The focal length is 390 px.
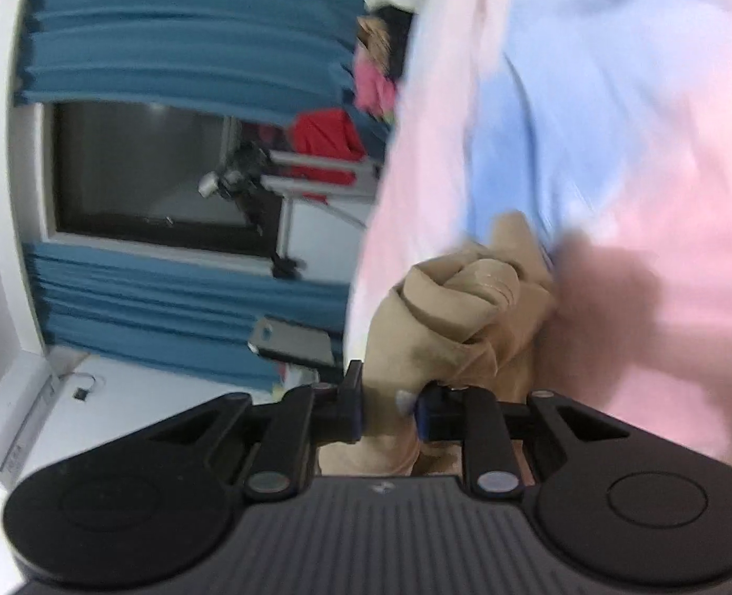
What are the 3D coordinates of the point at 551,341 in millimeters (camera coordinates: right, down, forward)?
(127, 32, 249)

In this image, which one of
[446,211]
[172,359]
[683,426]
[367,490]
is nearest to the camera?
[367,490]

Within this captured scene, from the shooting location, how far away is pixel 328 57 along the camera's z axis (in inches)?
54.31

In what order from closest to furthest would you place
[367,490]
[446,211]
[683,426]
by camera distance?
[367,490] → [683,426] → [446,211]

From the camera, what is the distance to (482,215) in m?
0.36

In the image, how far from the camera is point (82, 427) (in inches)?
63.55

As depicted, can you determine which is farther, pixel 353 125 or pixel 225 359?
pixel 225 359

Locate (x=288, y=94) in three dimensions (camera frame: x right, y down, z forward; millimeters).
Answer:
(-327, -831, 1439)

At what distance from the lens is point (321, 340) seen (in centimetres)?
170.7

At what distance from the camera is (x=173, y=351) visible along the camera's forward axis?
6.768 ft

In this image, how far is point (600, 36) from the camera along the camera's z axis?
199 mm

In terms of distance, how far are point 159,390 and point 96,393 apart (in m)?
0.41

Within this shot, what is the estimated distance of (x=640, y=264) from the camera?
17.9 cm

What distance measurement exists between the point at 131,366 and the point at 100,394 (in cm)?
30.4

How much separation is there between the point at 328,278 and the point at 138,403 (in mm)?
1299

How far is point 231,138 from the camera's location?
1.74 meters

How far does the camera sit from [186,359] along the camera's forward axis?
6.874ft

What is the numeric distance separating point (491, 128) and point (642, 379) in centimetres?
28.6

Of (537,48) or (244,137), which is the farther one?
(244,137)

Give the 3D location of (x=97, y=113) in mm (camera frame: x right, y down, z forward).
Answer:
(-1431, -937, 1530)

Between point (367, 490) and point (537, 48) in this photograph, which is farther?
point (537, 48)

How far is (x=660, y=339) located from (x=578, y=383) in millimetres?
68

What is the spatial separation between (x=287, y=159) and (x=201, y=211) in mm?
864
